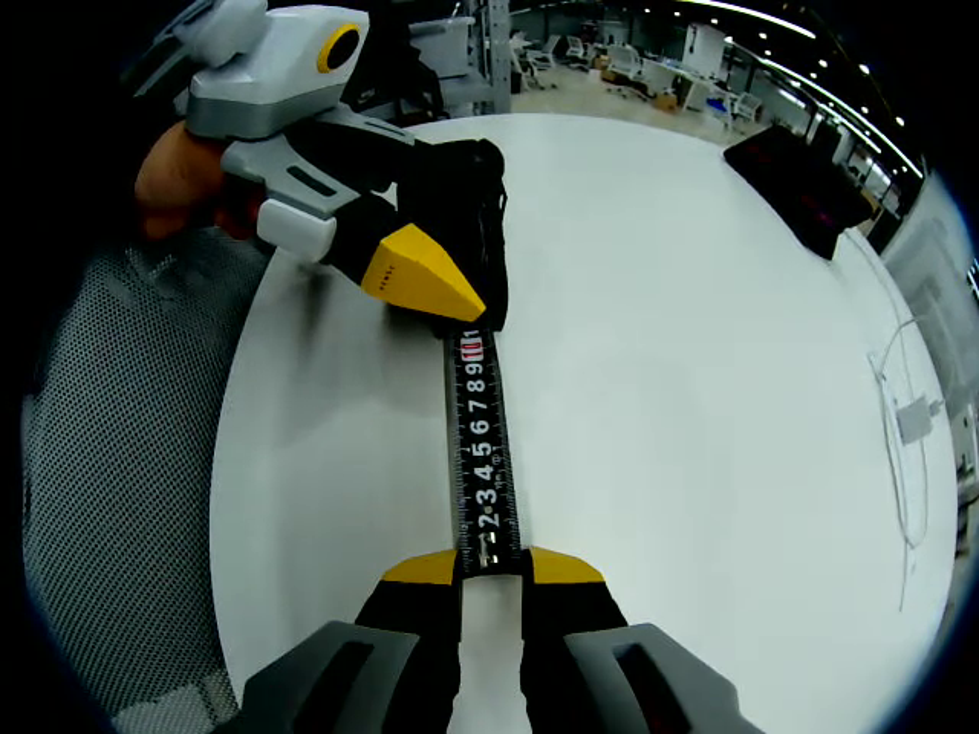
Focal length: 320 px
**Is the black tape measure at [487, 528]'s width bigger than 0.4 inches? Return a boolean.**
true

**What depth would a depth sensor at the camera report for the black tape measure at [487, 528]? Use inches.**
4.3

